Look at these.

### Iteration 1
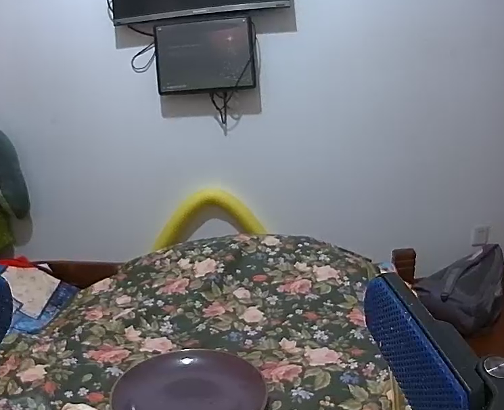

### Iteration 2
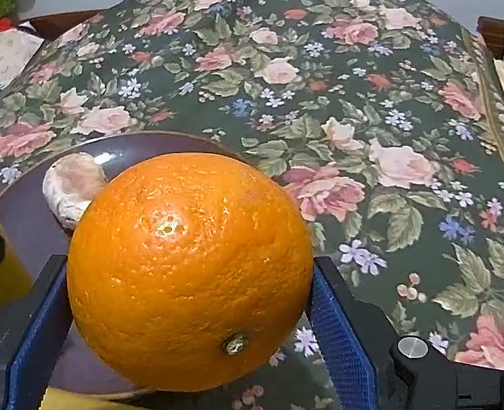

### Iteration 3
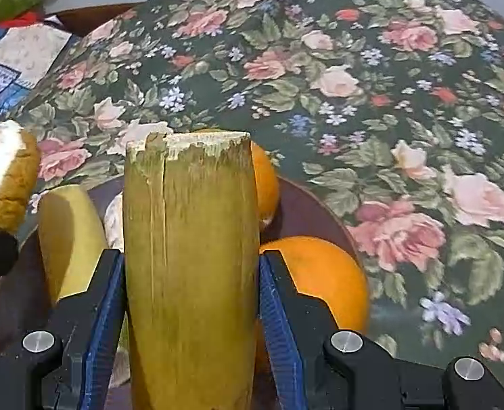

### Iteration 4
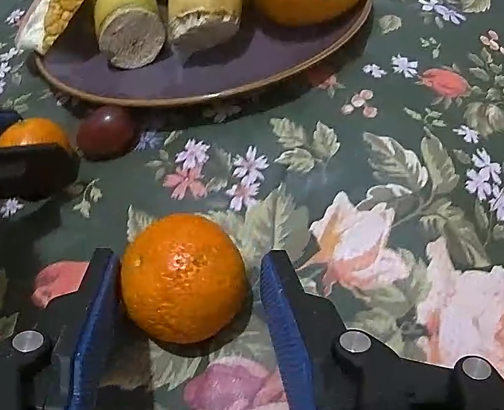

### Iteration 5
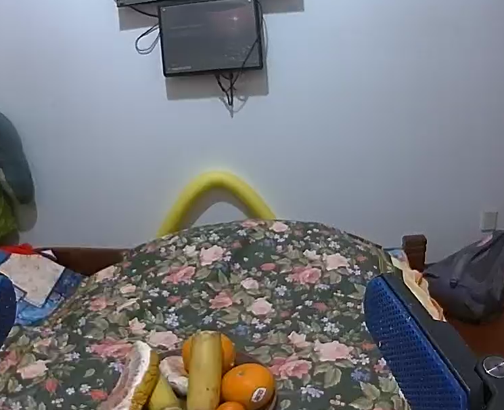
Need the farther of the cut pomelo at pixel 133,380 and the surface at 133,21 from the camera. the surface at 133,21
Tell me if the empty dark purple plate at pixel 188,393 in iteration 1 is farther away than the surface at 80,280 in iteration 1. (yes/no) no
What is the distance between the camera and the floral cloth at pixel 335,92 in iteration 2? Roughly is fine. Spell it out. thirty-six centimetres
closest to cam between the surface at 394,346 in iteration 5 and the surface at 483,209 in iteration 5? the surface at 394,346 in iteration 5
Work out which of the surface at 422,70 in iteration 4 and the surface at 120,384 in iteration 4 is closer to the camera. the surface at 120,384 in iteration 4
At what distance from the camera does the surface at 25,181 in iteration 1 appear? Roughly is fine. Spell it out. one hundred seventy-one centimetres
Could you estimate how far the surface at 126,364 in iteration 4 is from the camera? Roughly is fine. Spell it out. twelve centimetres
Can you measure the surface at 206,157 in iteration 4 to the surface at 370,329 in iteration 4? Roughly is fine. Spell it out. nine centimetres
